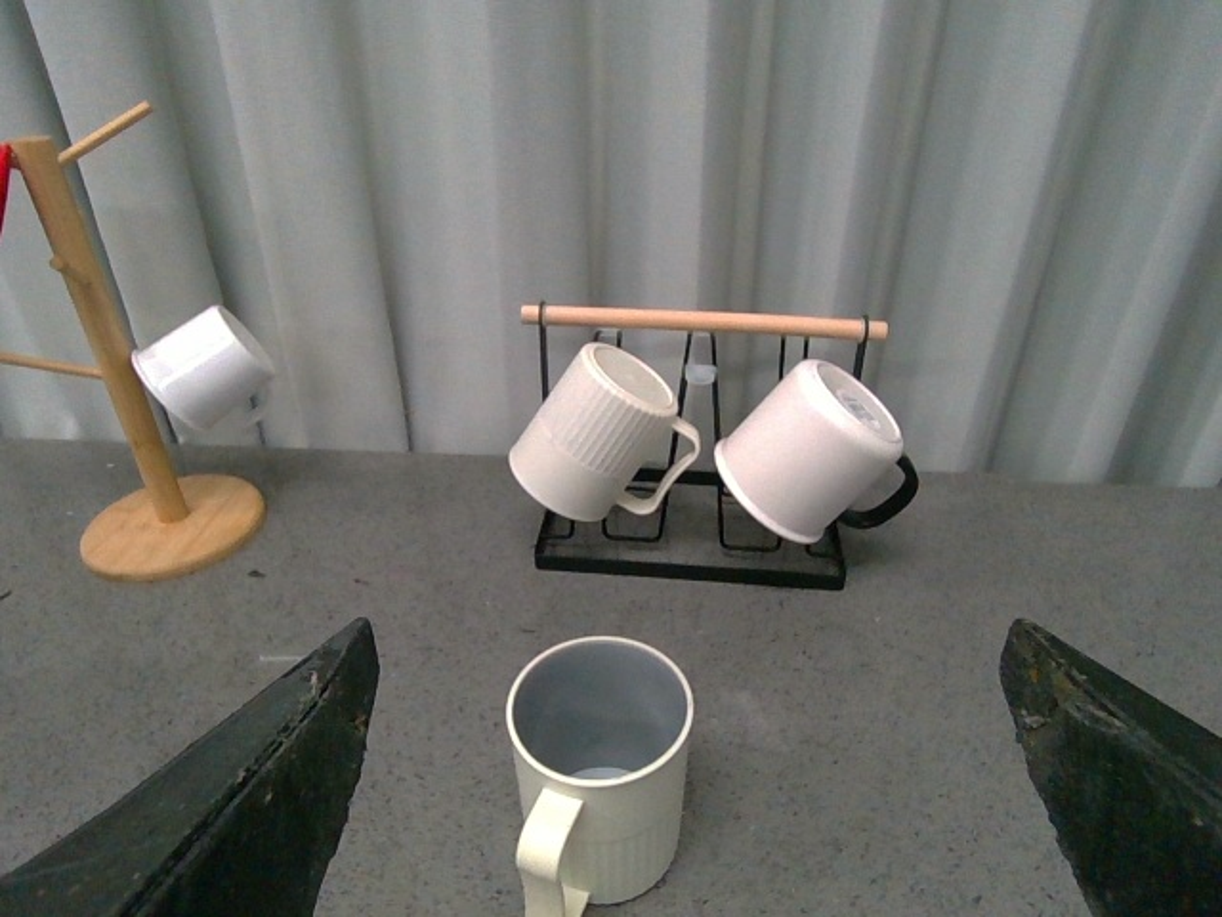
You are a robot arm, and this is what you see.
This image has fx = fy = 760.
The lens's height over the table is 35.5 cm.
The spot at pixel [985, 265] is 18.4 cm above the table.
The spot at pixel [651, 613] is 0.0 cm above the table.
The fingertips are 28.4 cm off the table.
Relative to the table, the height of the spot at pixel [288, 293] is 15.7 cm.
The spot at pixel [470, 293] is 15.4 cm above the table.
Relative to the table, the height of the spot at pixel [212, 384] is 13.1 cm.
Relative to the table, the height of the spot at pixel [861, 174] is 25.2 cm.
